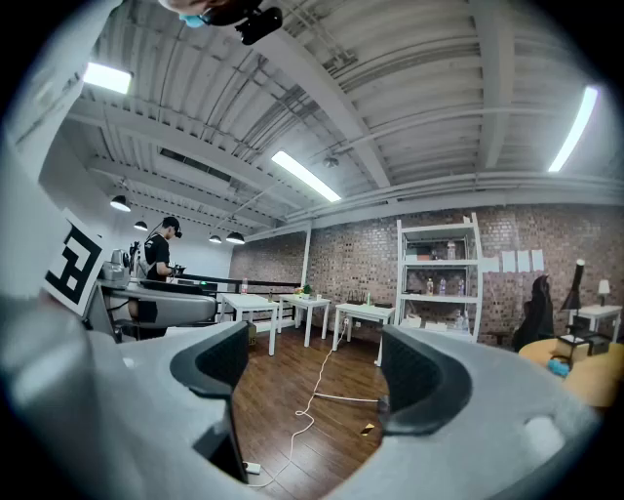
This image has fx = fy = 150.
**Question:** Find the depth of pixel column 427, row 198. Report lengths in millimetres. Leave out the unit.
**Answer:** 2084

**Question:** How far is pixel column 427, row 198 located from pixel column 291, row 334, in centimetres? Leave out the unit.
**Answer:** 347.7

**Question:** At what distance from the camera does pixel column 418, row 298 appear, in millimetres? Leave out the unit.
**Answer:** 1461

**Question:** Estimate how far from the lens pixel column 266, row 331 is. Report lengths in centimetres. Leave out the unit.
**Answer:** 254.6

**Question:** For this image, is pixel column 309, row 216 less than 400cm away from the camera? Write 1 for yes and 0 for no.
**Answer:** 1

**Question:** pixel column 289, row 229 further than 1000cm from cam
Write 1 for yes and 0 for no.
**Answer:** 0

